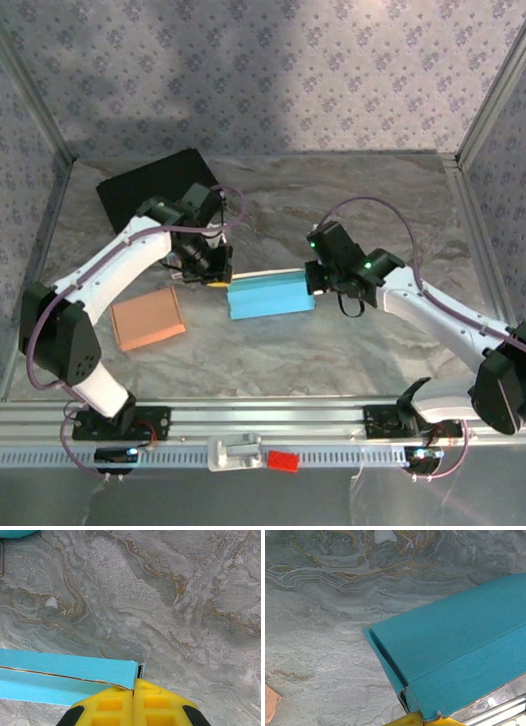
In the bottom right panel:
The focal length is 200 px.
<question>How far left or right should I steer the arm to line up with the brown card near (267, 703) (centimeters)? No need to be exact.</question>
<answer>left: 14 cm</answer>
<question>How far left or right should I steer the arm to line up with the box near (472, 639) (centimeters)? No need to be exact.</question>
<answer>right: 3 cm</answer>
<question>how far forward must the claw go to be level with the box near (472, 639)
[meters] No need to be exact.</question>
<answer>about 0.04 m</answer>
